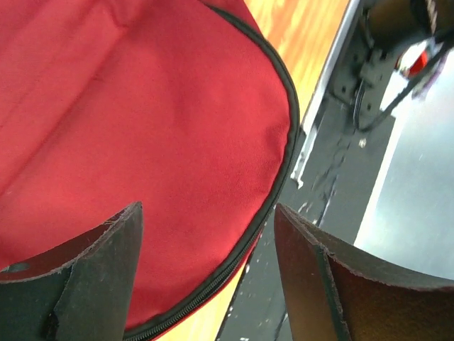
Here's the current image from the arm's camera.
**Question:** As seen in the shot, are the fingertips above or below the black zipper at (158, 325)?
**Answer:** above

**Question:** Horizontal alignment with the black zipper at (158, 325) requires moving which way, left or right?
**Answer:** left

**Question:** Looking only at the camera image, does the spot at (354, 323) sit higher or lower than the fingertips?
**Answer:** lower

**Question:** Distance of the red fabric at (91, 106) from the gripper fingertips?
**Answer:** 14.5 cm

